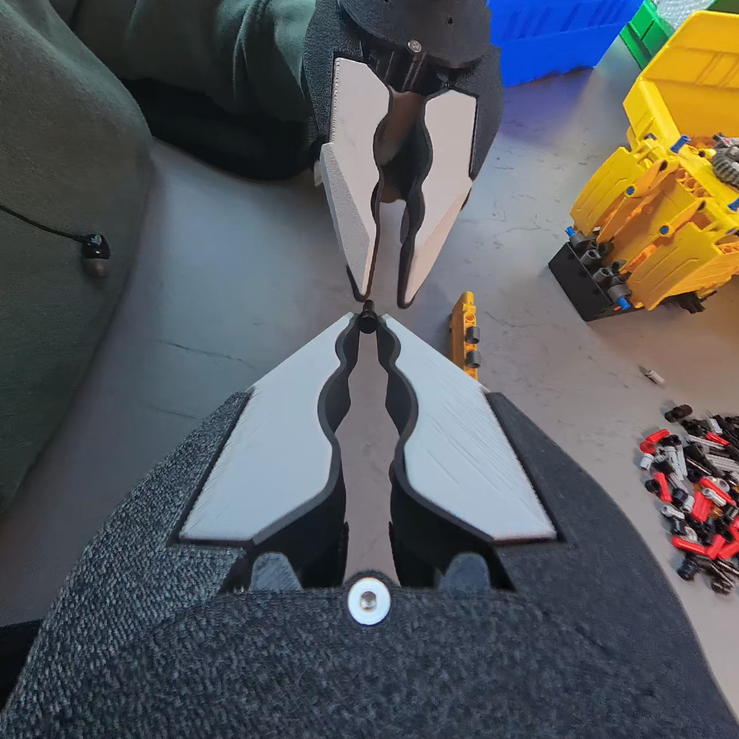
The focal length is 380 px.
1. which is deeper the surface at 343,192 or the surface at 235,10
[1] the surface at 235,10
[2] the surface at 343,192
[1] the surface at 235,10
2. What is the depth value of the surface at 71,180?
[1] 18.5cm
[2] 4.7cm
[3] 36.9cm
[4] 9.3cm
[1] 18.5cm
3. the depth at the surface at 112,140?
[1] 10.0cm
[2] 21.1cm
[2] 21.1cm
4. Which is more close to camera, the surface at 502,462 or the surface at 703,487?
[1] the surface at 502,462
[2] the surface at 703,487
[1] the surface at 502,462
